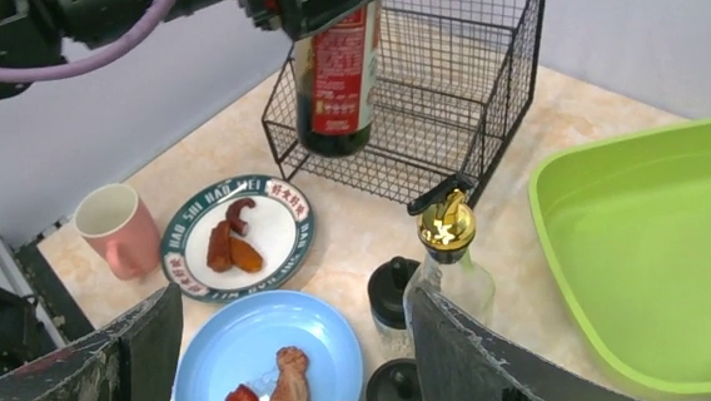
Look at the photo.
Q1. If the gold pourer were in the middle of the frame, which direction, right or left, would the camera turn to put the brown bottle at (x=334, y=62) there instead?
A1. Left.

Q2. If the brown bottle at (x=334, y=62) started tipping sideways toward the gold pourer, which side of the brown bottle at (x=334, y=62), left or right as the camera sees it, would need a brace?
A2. Right.

